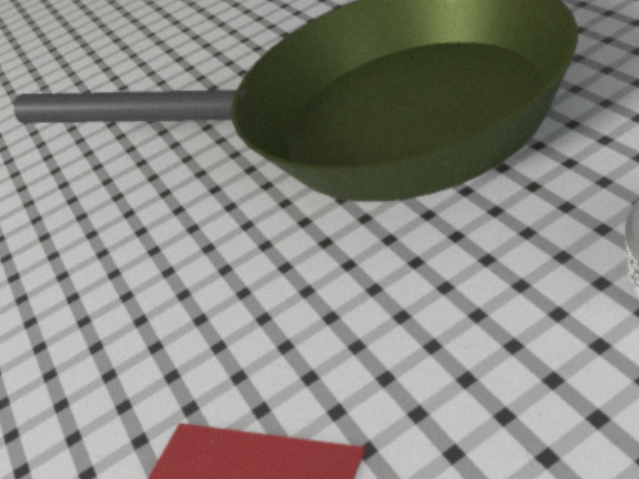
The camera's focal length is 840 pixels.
Prompt: I'd like to know the distance between the pan at (380, 89) and point (346, 171). [m]
Response: Looks like 0.158 meters.

Prompt: Along the viewing direction, how far away is point (277, 126) (m)?
Response: Approximately 0.609 meters.

Prompt: Which is more close to camera, point (377, 108) or point (346, 171)?
Response: Point (346, 171) is the nearer one.

Prompt: is point (255, 317) behind the pan at (380, 89) depth-wise
Yes or no?
Response: No.

Prompt: Depth comparison between point (182, 258) and point (326, 63): which is farther?
Response: Point (326, 63) is more distant.

Prompt: I need to know if point (366, 123) is closer than 0.26 meters to the camera. Yes or no?
Response: No.

